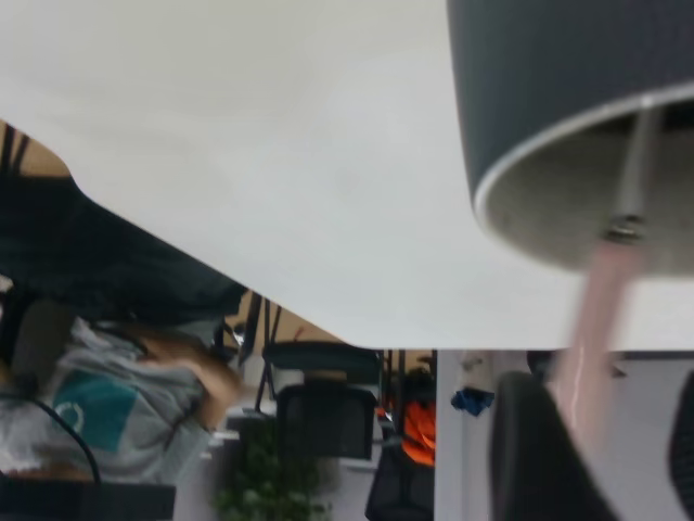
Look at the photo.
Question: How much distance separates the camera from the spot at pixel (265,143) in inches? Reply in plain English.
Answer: Looking through the camera, the spot at pixel (265,143) is about 12.6 inches away.

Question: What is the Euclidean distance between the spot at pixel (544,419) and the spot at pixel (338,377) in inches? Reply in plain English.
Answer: Straight-line distance, the spot at pixel (544,419) to the spot at pixel (338,377): 123.2 inches.

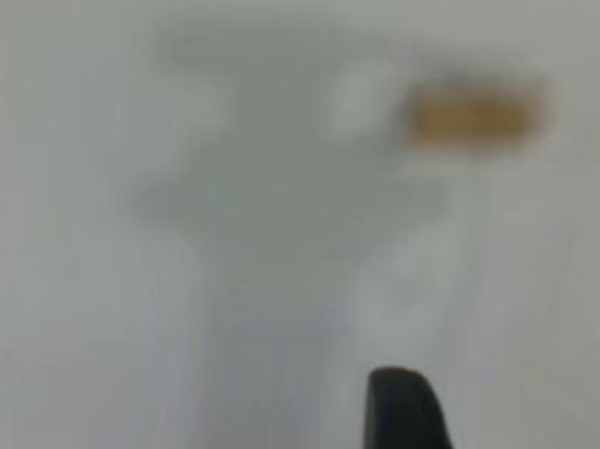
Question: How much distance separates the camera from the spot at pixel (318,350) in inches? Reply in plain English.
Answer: Looking through the camera, the spot at pixel (318,350) is about 20.6 inches away.

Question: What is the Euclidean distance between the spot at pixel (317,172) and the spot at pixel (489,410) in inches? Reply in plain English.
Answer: Straight-line distance, the spot at pixel (317,172) to the spot at pixel (489,410): 6.4 inches.

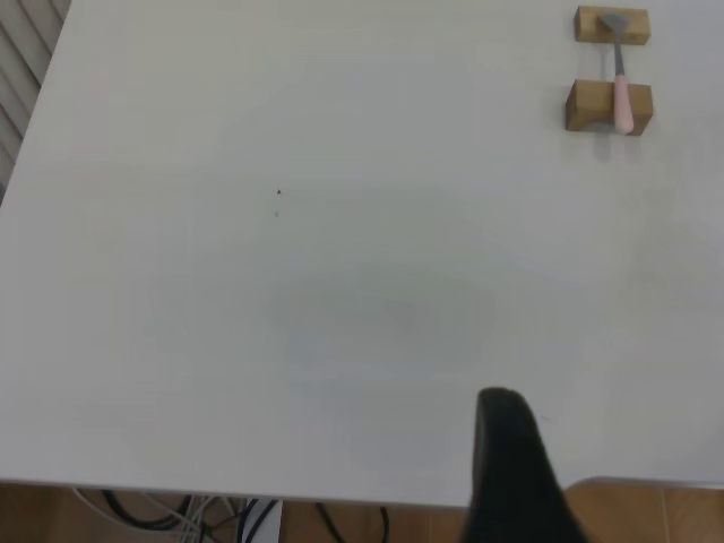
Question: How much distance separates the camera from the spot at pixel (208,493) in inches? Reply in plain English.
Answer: Looking through the camera, the spot at pixel (208,493) is about 18.6 inches away.

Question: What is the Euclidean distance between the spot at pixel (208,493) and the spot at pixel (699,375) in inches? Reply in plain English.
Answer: Straight-line distance, the spot at pixel (208,493) to the spot at pixel (699,375): 13.9 inches.

